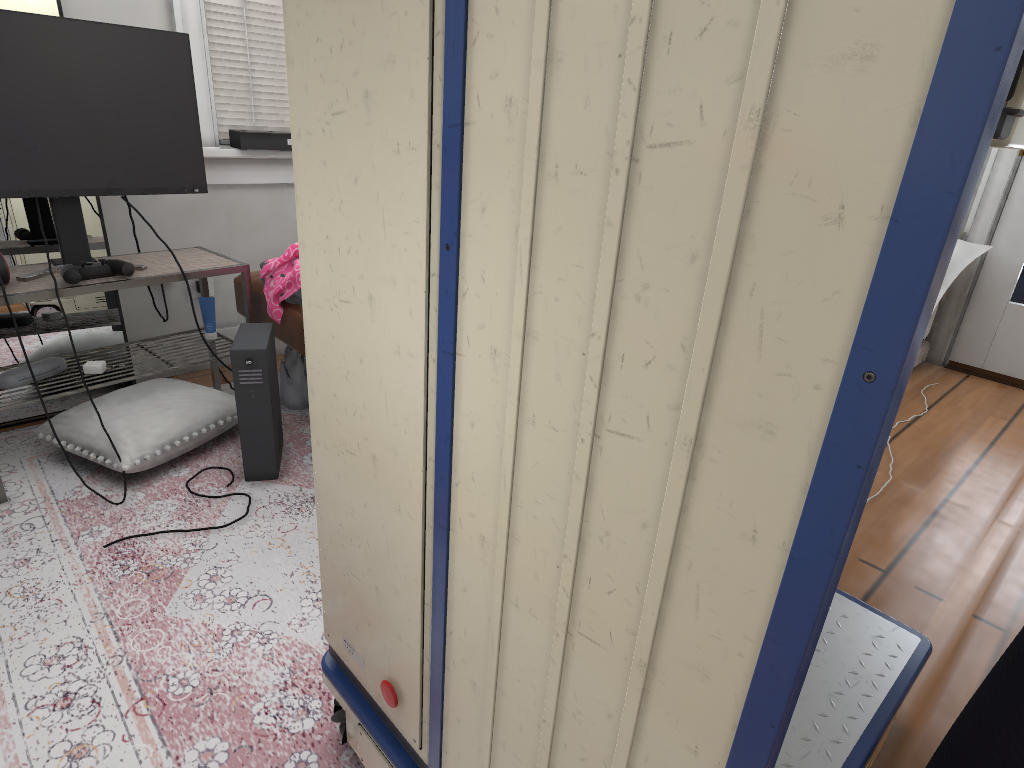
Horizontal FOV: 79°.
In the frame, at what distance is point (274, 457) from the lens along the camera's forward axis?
156.0 cm

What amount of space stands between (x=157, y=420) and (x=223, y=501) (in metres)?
0.28

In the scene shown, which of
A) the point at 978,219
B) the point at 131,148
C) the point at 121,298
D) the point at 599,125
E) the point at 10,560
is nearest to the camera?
the point at 599,125

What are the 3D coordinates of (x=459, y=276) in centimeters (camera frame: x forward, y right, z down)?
(47.5, -4.0, -8.2)

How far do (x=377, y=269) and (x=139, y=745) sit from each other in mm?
850

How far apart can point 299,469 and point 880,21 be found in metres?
1.60

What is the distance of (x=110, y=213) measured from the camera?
73.35 inches

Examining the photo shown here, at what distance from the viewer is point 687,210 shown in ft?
1.06

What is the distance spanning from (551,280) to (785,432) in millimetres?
172

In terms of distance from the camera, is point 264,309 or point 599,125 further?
point 264,309

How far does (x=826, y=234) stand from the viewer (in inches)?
10.90

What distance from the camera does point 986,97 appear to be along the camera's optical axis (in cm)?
22.4

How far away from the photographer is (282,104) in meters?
2.11

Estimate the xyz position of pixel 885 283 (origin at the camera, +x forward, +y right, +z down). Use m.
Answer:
(0.261, 0.157, -0.042)

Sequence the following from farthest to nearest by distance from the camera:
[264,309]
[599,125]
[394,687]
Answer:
[264,309] > [394,687] > [599,125]

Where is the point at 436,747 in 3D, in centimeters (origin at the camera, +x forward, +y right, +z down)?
(68.5, -8.3, 39.9)

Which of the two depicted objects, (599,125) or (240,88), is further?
(240,88)

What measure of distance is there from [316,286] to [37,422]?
1628mm

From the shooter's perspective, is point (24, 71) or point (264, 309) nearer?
point (24, 71)

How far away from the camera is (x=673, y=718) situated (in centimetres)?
41.3

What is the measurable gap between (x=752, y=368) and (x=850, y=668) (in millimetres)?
855

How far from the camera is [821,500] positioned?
303mm

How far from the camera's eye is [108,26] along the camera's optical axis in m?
1.39
